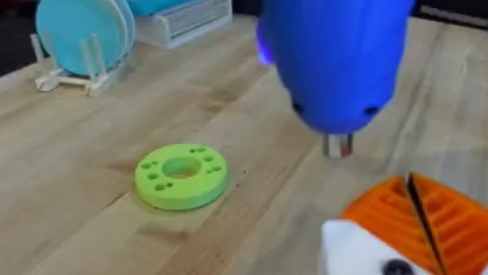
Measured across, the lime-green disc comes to 3.5 in.
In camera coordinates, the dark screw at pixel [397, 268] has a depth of 4.7 in.
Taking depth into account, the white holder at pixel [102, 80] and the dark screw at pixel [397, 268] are 22.2 in apart.
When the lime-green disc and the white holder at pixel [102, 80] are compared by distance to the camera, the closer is the lime-green disc.
